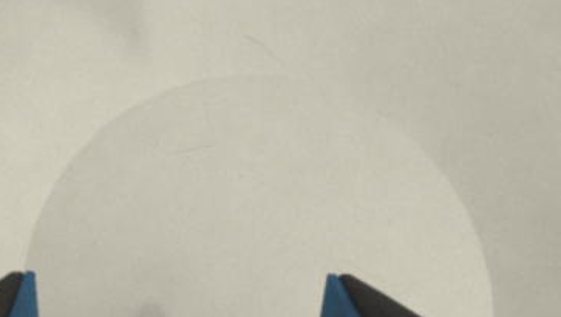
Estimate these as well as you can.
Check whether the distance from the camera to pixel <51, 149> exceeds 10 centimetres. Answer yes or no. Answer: Yes.
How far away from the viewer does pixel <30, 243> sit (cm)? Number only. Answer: 13.5
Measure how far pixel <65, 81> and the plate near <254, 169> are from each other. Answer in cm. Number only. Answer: 5.5
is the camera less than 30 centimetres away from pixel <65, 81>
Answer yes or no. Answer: Yes.
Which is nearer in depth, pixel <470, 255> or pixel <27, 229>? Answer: pixel <27, 229>
